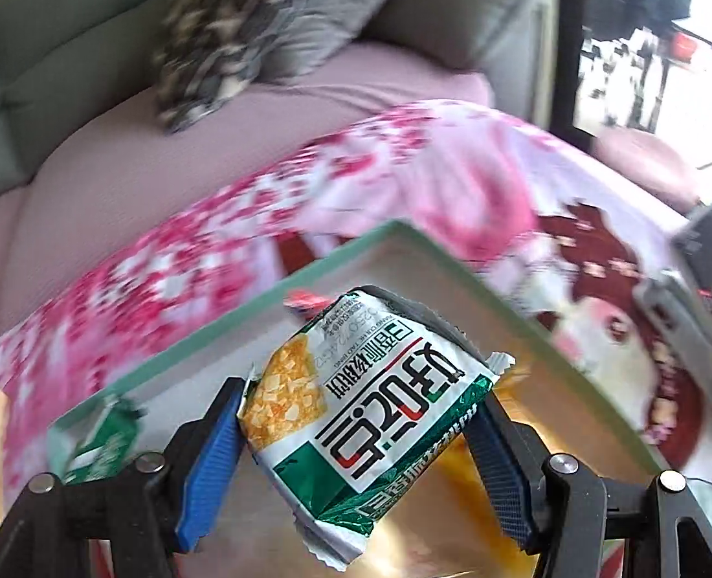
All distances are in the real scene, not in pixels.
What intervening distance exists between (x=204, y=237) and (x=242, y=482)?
0.216 meters

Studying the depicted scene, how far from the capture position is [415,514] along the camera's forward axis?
0.171m

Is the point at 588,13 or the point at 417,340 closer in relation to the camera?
the point at 417,340

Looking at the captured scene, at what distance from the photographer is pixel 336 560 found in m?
0.083

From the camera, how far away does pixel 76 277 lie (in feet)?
1.120

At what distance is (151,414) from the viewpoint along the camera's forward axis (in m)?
0.226

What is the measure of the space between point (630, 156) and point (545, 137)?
39.8 cm

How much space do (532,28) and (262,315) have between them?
629 mm

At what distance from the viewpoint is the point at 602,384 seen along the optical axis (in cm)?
19.1

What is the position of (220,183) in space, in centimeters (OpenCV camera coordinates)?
(-14.0, -10.9, 38.5)

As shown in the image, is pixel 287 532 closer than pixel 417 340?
No

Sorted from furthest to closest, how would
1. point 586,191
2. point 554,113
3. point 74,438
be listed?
point 554,113 → point 586,191 → point 74,438

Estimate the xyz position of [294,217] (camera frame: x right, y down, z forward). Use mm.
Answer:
(-51, -59, 326)

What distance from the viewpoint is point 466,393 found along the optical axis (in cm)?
9.5

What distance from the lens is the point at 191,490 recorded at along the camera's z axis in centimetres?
6.9

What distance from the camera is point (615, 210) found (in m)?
0.272

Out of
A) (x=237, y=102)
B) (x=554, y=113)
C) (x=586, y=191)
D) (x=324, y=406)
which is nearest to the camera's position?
(x=324, y=406)

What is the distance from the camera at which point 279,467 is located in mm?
92

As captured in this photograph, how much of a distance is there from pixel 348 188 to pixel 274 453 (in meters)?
0.276

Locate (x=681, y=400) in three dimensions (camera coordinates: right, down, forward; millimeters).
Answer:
(194, 68, 172)

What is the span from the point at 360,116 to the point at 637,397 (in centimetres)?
41.4

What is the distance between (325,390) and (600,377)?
0.175 m

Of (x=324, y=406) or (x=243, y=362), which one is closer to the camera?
(x=324, y=406)
